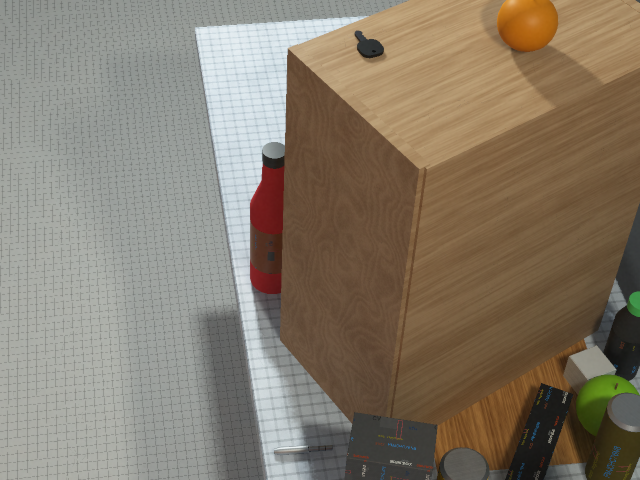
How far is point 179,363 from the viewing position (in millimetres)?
2456

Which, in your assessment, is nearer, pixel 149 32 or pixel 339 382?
pixel 339 382

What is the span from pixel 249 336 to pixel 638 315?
487 mm

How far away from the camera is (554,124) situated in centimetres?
120.0

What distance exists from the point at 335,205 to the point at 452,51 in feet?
0.66

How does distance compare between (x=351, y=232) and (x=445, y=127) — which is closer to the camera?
(x=445, y=127)

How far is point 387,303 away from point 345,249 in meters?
0.08

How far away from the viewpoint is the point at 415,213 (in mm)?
1155

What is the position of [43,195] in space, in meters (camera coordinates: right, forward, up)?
(-0.631, 2.774, 0.102)

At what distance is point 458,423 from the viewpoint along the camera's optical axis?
1487 mm

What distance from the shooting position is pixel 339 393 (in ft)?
4.84

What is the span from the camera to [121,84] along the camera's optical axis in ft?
10.04

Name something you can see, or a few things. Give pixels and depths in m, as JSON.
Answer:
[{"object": "cube", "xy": [587, 367], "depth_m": 1.501}, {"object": "bottle", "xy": [268, 222], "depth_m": 1.522}]

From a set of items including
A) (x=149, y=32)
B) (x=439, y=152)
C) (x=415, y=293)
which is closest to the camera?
(x=439, y=152)

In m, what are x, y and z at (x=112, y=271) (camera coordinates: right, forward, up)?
(-0.448, 2.621, -0.068)

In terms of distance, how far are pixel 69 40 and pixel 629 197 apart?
2.09m

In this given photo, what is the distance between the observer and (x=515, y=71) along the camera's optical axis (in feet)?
4.00

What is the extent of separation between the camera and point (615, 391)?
4.724 ft
